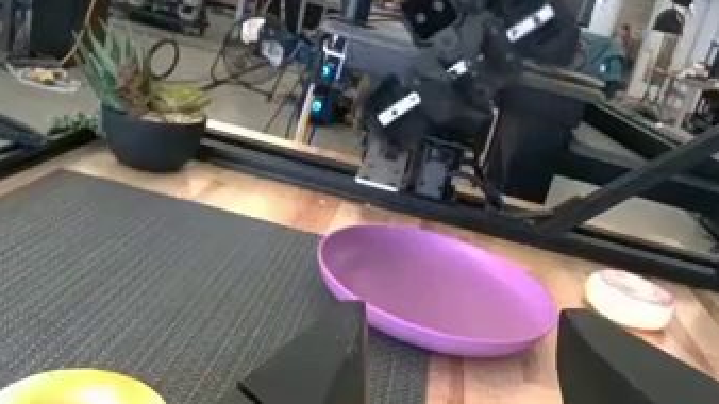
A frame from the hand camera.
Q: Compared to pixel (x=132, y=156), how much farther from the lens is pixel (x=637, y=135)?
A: Around 0.423 metres.
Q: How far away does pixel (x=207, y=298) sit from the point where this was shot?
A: Around 0.429 metres.
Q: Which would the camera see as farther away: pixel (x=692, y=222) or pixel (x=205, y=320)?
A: Pixel (x=692, y=222).
